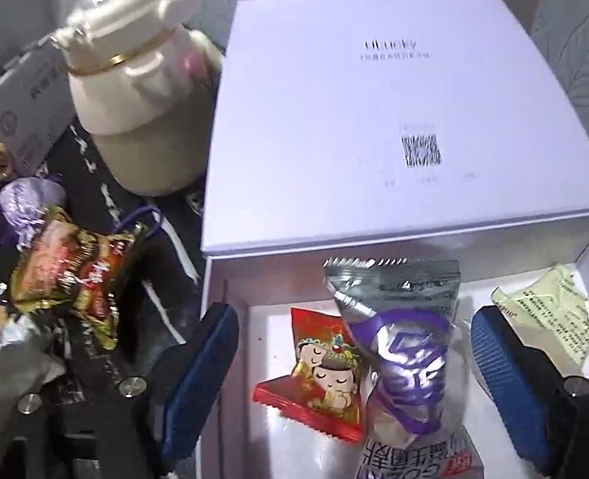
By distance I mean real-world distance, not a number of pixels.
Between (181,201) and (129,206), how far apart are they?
0.160ft

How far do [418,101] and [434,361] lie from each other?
0.463 feet

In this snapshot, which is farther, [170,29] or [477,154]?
[170,29]

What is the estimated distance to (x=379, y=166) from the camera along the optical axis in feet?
0.61

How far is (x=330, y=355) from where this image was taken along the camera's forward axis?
0.558 ft

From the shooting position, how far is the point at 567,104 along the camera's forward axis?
0.19 m

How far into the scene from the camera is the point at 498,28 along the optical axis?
22.4 centimetres

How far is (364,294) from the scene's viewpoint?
16.2 centimetres

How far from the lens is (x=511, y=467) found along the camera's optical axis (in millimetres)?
148

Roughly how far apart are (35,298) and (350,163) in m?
0.23

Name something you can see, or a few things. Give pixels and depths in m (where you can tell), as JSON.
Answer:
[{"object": "green packet", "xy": [557, 315], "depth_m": 0.174}, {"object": "cream kettle-shaped bottle", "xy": [133, 101], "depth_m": 0.209}, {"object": "brown-red snack packet", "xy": [76, 271], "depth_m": 0.216}, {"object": "small red packet", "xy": [318, 375], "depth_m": 0.165}, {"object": "open white box", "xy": [221, 410]}]

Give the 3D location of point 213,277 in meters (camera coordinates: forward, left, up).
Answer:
(0.181, 0.039, -0.018)

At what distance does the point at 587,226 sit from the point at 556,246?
0.072ft

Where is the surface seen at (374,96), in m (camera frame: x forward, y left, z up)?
(0.206, -0.044, 0.081)

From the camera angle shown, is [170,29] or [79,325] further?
[79,325]

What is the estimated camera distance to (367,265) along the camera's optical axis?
6.71 inches

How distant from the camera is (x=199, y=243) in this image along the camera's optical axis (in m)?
0.26

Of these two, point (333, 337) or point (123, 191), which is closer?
point (333, 337)
